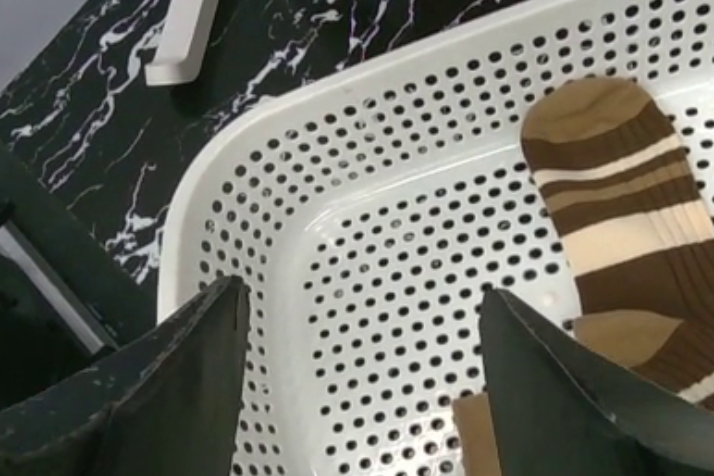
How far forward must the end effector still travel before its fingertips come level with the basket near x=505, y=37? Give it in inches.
8.6 inches
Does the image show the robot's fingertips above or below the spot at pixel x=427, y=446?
above
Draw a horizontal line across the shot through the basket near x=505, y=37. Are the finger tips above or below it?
below
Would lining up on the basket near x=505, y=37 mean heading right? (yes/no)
yes
